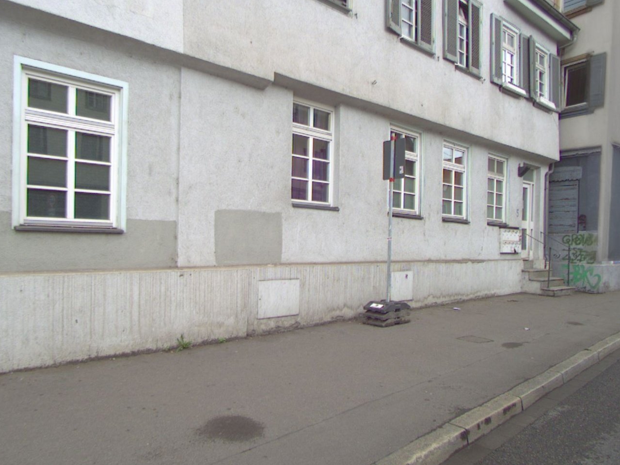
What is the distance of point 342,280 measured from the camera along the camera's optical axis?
26.3ft

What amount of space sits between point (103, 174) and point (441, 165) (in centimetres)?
730

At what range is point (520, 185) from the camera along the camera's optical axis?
13.3m

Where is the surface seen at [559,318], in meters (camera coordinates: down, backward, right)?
(1.48, -9.17, 4.42)

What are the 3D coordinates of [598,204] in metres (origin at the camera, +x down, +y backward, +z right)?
(-0.73, -14.36, 7.90)

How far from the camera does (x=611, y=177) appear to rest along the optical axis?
47.2 ft

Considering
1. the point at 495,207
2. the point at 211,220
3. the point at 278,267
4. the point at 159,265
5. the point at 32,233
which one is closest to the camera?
the point at 32,233

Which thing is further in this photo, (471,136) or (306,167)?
(471,136)

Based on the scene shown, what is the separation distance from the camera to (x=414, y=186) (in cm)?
1002

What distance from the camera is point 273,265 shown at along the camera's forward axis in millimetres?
6887

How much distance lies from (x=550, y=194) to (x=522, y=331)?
29.5 ft

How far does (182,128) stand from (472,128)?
708 centimetres

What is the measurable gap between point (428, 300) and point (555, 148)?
702cm

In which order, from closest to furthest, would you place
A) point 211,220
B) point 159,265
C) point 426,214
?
point 159,265 < point 211,220 < point 426,214

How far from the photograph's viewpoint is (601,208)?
14324mm

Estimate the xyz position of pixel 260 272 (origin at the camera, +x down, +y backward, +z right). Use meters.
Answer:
(0.55, -6.71, -0.70)

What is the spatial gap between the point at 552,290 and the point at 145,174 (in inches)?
434

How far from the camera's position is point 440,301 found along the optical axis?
1023 cm

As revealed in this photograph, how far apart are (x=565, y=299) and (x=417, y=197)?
4600 millimetres

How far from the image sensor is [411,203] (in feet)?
32.6

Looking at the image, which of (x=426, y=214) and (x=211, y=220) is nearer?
(x=211, y=220)

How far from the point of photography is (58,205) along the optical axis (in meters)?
4.94

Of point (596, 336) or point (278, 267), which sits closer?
point (278, 267)
